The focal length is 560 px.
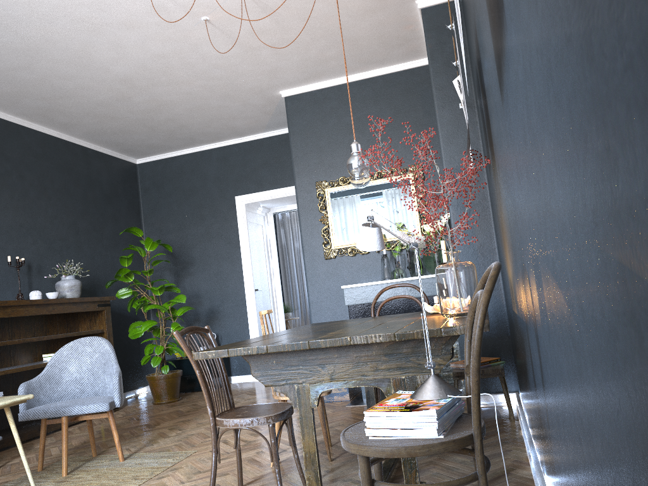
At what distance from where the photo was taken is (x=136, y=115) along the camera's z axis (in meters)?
5.83

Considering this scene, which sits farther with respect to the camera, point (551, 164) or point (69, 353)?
point (69, 353)

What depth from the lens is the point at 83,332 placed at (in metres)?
5.45

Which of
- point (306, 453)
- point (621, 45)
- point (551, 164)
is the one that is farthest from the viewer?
point (306, 453)

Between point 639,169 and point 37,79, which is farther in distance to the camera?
point 37,79

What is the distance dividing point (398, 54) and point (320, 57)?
2.37 feet

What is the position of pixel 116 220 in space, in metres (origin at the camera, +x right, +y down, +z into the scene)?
(-2.53, -0.38, 6.84)

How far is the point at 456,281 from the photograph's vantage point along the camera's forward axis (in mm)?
2404

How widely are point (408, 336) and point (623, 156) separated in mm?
1547

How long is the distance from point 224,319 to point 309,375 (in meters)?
4.89

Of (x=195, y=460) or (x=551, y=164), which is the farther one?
(x=195, y=460)

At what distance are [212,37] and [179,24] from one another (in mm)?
307

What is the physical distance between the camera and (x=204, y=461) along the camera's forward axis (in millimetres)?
3358

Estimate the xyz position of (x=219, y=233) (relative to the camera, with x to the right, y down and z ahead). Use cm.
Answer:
(-132, -24, 705)

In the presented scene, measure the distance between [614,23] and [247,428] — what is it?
7.46 ft

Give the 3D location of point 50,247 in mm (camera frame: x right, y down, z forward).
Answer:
(-2789, -49, 5719)

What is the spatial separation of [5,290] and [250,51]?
10.1 feet

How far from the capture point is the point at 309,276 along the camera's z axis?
5.50 m

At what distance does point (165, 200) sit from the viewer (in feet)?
23.9

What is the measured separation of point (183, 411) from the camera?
5.21 m

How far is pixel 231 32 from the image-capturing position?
434 centimetres

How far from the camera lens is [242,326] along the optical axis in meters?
6.89

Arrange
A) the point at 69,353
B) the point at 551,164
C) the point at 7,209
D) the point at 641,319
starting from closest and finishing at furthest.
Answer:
1. the point at 641,319
2. the point at 551,164
3. the point at 69,353
4. the point at 7,209
